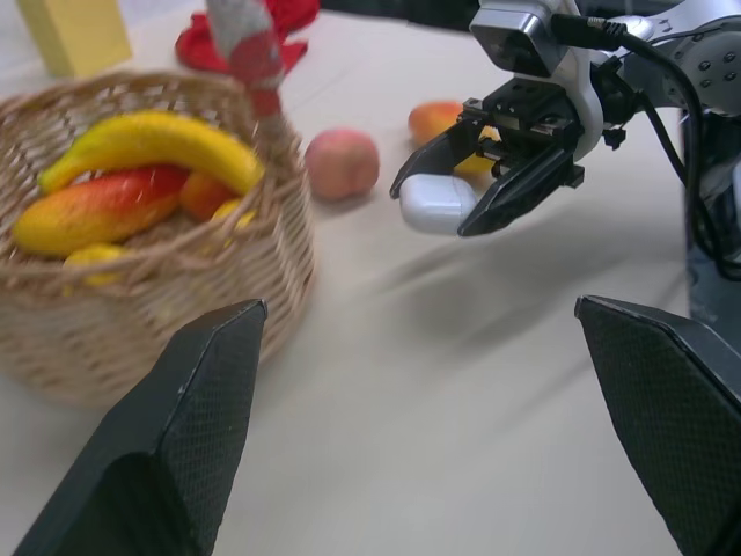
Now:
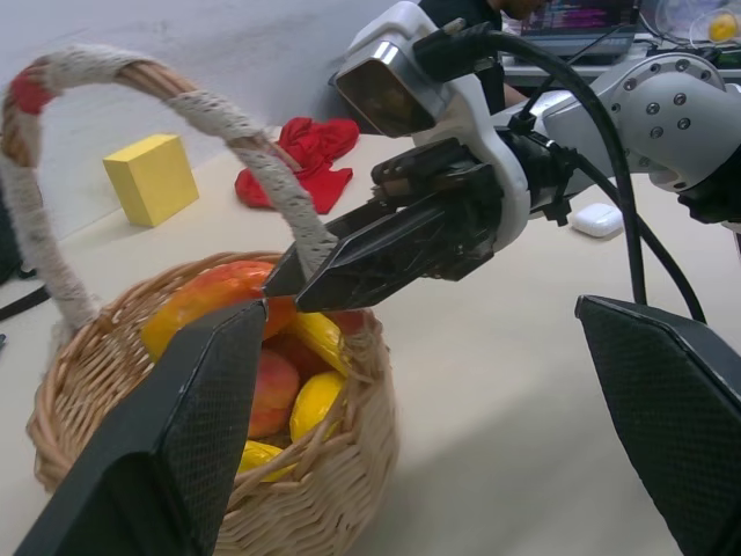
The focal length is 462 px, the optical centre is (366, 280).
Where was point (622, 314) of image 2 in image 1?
on the gripper
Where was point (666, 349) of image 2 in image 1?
on the gripper
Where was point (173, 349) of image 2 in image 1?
on the gripper
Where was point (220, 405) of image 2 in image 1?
on the gripper
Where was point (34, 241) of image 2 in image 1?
out of view
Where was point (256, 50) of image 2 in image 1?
out of view
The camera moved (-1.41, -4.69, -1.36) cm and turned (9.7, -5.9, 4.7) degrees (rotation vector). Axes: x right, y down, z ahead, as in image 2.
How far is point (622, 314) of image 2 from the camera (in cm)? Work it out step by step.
Match in image 1: it moves with the camera, so can't triangulate
Estimated depth ~ 8.6 cm
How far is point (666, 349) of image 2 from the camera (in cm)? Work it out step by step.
Match in image 1: it moves with the camera, so can't triangulate
Estimated depth ~ 7.2 cm
